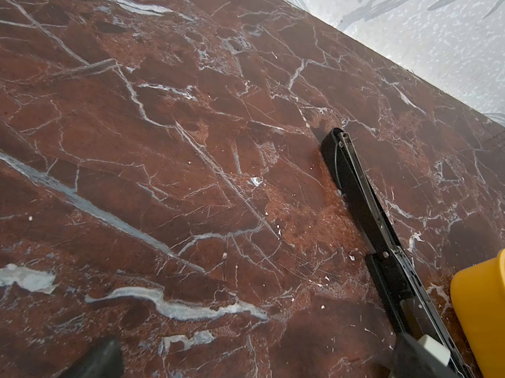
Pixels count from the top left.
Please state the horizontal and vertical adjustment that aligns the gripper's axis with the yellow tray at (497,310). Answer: Right by 23.8 cm, down by 12.7 cm
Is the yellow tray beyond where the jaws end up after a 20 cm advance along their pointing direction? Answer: Nope
